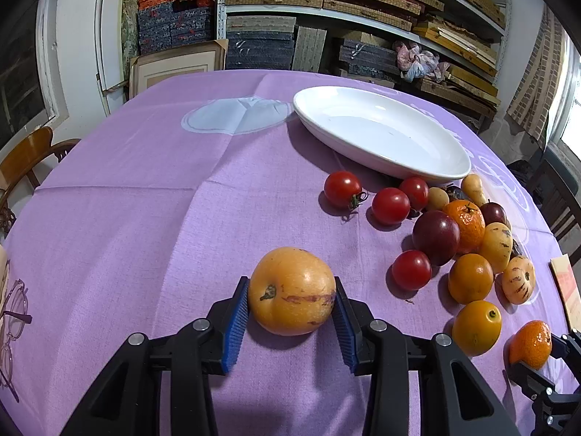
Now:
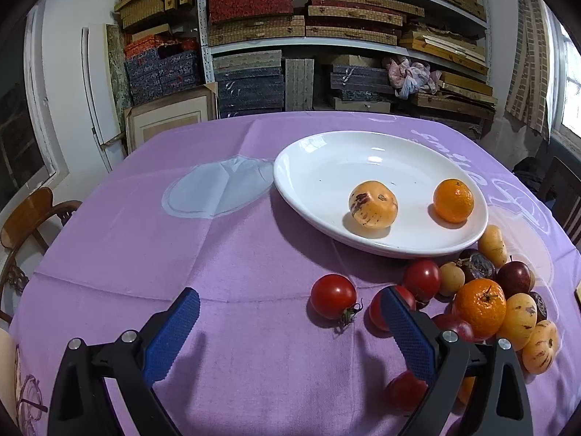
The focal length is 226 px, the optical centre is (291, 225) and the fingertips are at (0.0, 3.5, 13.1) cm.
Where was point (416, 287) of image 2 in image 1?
[409, 194]
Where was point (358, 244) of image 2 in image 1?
[362, 157]
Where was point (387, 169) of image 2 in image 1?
[387, 124]
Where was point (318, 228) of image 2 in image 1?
[330, 144]
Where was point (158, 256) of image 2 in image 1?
[180, 159]
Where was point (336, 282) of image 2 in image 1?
[346, 176]
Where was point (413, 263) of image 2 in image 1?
[407, 179]
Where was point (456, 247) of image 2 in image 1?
[443, 174]
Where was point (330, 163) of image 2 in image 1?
[339, 110]
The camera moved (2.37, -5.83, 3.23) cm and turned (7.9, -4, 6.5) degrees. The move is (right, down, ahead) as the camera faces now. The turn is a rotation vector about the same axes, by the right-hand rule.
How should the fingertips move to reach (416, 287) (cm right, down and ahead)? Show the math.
Match in image 1: (409, 194)
Lens distortion: too large to triangulate
Depth ≈ 13.7 cm
Right of the camera ≈ 8.8 cm
Down from the camera ≈ 4.4 cm
Offset = (right, down, depth) − fingertips = (8.8, 4.4, 13.7) − (0.0, 3.5, 13.1) = (8.8, 0.9, 0.6) cm
Is that point where the fingertips would close? no
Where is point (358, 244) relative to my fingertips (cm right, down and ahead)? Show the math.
Match in image 1: (362, 157)
Lens distortion: too large to triangulate
Depth ≈ 15.6 cm
Right of the camera ≈ 4.8 cm
Down from the camera ≈ 1.4 cm
Offset = (right, down, depth) − fingertips = (4.8, 1.4, 15.6) − (0.0, 3.5, 13.1) = (4.8, -2.1, 2.5) cm
Is that point where the fingertips would close? no
